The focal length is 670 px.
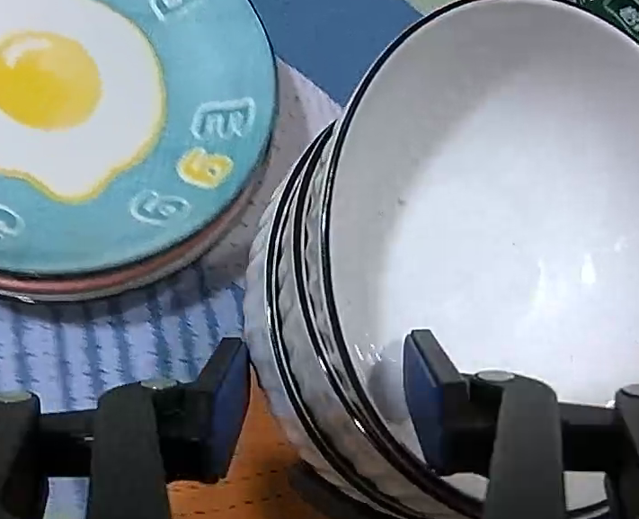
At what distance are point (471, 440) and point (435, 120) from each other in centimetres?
9.3

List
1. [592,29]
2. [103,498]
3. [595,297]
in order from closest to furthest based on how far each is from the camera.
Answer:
[103,498]
[592,29]
[595,297]

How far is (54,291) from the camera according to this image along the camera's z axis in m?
0.219

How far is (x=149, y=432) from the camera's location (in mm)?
89

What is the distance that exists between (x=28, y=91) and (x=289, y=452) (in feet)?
0.622

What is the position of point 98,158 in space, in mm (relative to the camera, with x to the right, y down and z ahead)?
(-91, -40, 264)

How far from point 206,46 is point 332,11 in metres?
0.129

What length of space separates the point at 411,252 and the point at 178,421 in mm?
93

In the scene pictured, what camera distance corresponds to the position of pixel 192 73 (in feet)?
0.978

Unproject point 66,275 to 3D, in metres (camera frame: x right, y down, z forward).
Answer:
(-0.086, 0.007, 0.217)

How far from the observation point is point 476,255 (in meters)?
0.182

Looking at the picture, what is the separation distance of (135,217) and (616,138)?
176 mm

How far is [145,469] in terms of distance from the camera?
8.0 cm

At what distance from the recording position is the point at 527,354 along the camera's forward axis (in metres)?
0.181

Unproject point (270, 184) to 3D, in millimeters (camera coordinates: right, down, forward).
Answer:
(-24, -36, 325)

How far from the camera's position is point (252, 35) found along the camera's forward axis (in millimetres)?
296

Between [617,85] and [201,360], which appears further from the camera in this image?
[201,360]

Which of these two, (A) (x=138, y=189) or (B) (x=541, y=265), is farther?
(A) (x=138, y=189)

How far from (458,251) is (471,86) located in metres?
0.045

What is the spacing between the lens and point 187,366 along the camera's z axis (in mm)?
272

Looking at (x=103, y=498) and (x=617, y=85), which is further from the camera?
(x=617, y=85)

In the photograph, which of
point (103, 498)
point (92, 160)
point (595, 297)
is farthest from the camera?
point (92, 160)

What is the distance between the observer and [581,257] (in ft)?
0.593
